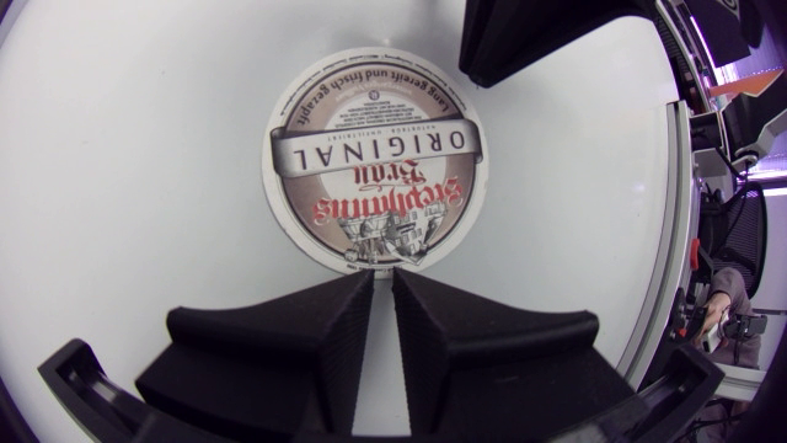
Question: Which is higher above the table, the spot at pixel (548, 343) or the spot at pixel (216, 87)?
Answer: The spot at pixel (548, 343)

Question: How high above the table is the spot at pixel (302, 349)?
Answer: 6.1 cm

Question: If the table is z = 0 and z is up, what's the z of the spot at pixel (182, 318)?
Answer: 5.3 cm

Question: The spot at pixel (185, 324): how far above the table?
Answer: 5.4 cm

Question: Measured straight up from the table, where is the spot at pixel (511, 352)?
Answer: 7.2 cm

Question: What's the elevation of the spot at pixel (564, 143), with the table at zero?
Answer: 0.0 cm

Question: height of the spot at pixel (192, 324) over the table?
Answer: 5.4 cm

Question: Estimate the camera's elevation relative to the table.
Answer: 11.4 cm

